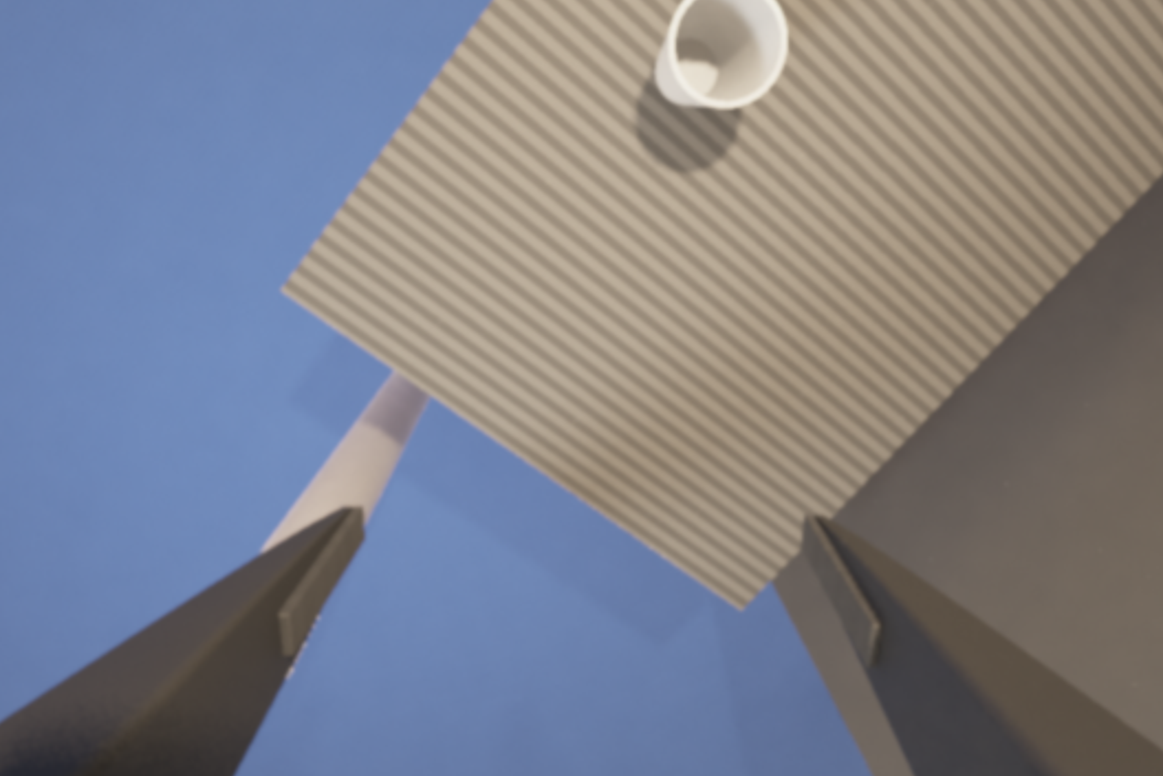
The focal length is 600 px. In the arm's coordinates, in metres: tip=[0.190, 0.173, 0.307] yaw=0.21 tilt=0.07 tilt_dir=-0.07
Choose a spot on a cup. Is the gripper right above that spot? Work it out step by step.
Cup: pixel (723, 45)
Spot straight below the gripper: (559, 265)
Offset right in the image ~ 0.121 m
Offset up in the image ~ 0.176 m
Image right, in the arm's axes = (cos(yaw), sin(yaw)) = (cos(0.21), sin(0.21)) = (0.978, 0.208)
Image up, in the arm's axes = (-sin(yaw), cos(yaw)) = (-0.208, 0.978)
Move = offset right * image right + offset up * image up = 0.121 * (0.978, 0.208) + 0.176 * (-0.208, 0.978) = (0.082, 0.197) m
Goal = tip + move = (0.190, 0.173) + (0.082, 0.197) = (0.272, 0.370) m
Distance to move = sqrt(0.082**2 + 0.197**2) = 0.213 m
Lined up (within 0.02 m)? 0.213 >= 0.02, so no
